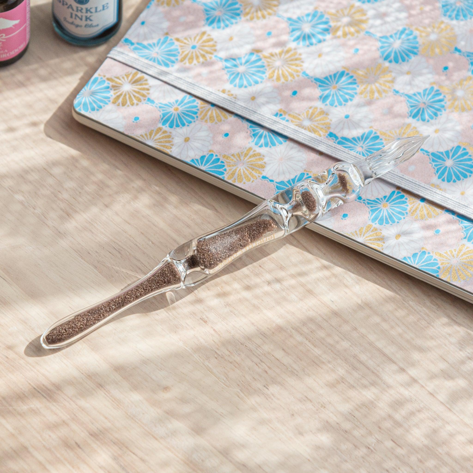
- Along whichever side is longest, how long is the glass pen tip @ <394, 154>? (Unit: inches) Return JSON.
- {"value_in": 1.0}
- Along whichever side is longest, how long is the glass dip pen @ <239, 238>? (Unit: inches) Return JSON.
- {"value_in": 6.3}
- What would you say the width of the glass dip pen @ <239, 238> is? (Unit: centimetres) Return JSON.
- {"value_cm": 1.1}
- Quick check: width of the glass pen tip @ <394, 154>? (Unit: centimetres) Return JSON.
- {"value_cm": 0.9}
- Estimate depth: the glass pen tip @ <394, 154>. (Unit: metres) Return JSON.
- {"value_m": 0.306}
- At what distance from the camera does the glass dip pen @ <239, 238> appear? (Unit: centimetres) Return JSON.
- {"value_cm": 29.8}
